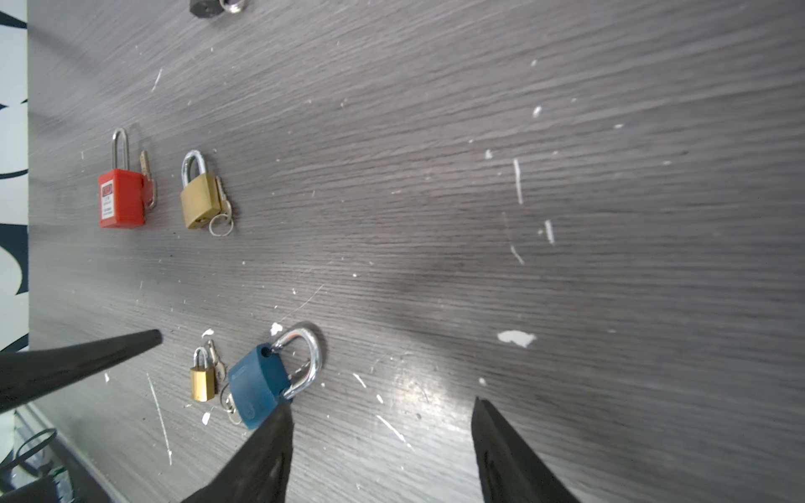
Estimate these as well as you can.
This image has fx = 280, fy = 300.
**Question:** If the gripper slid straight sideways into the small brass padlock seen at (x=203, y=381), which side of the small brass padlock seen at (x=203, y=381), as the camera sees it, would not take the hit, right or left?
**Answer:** left

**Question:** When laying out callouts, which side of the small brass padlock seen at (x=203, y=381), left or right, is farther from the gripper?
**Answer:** left

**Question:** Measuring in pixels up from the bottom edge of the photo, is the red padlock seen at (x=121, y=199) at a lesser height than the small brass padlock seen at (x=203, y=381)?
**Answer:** no

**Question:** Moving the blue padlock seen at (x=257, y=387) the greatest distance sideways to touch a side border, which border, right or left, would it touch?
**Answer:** right

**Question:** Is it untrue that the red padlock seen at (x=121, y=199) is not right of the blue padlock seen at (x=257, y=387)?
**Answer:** no

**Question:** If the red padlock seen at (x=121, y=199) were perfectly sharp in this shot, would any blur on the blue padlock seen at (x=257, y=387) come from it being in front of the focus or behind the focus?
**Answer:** in front of the focus

